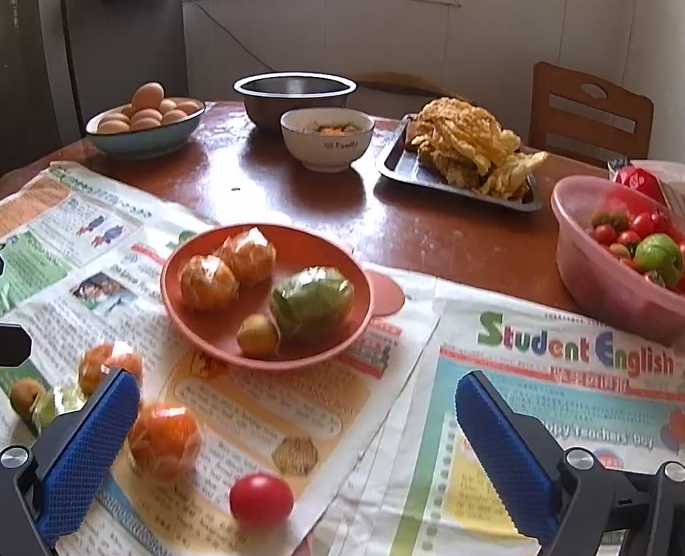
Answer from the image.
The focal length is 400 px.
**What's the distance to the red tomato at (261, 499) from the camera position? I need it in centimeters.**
About 15.6 centimeters.

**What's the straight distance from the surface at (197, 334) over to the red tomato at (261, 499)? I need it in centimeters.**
About 12.3 centimeters.

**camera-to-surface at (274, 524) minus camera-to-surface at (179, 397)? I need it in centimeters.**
About -6.0 centimeters.

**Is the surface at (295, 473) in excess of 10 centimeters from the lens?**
Yep.

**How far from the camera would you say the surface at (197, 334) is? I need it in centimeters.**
About 24.3 centimeters.

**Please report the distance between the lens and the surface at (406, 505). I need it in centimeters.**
About 17.9 centimeters.

